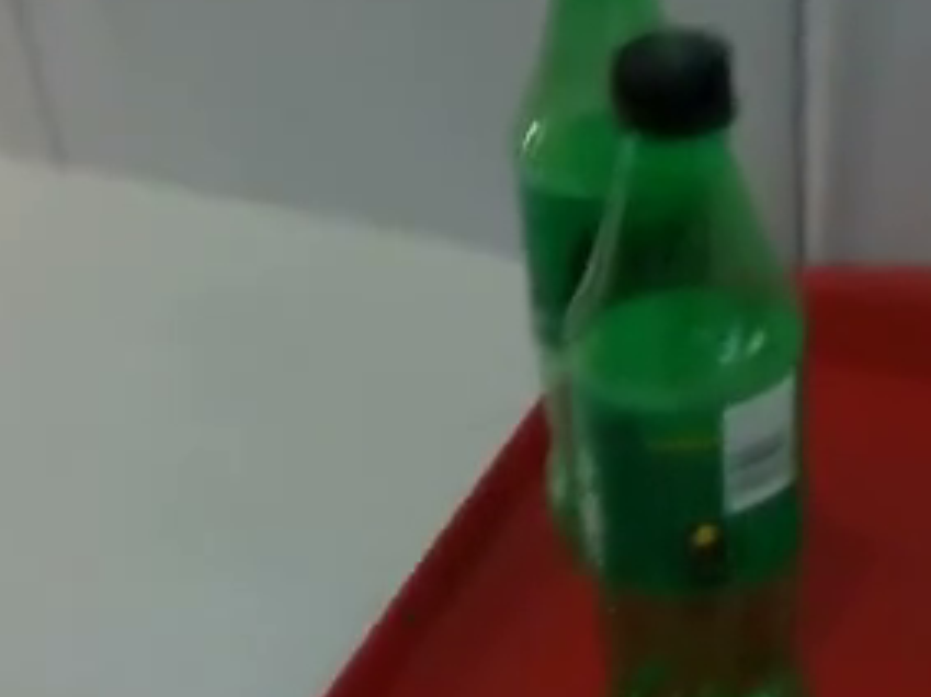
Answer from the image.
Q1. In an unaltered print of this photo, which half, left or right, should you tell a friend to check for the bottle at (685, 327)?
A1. right

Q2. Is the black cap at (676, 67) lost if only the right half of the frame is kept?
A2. no

